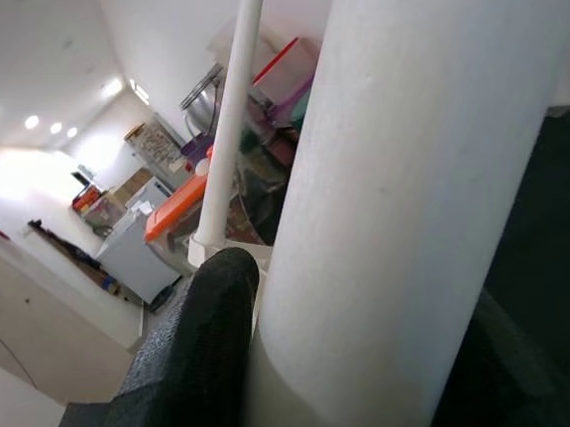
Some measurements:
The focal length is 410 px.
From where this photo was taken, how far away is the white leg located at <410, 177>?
5.7cm
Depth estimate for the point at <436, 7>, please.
5.6cm
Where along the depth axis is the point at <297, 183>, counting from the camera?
6.7cm
